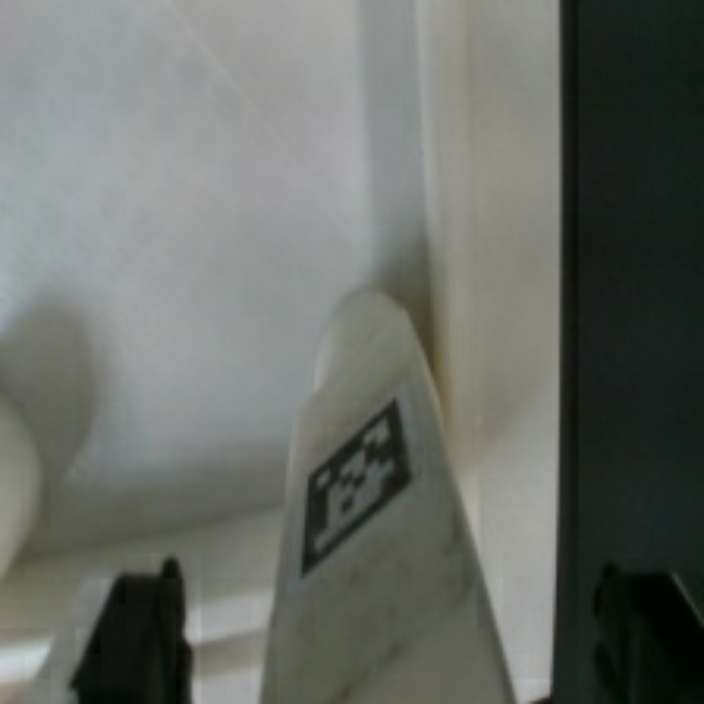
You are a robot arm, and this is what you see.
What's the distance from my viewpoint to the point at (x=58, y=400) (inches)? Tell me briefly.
The camera is separated from the point at (x=58, y=400) by 5.5 inches.
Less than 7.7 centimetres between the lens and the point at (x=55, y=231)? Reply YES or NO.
NO
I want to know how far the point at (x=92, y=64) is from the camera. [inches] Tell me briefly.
The point at (x=92, y=64) is at a depth of 4.9 inches.
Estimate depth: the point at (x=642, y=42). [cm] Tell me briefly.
In camera coordinates, the point at (x=642, y=42) has a depth of 13.2 centimetres.
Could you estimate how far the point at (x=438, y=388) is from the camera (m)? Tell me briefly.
In camera coordinates, the point at (x=438, y=388) has a depth of 0.134 metres.
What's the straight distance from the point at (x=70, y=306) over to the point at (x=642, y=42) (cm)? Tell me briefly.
The distance of the point at (x=70, y=306) from the point at (x=642, y=42) is about 15.8 centimetres.
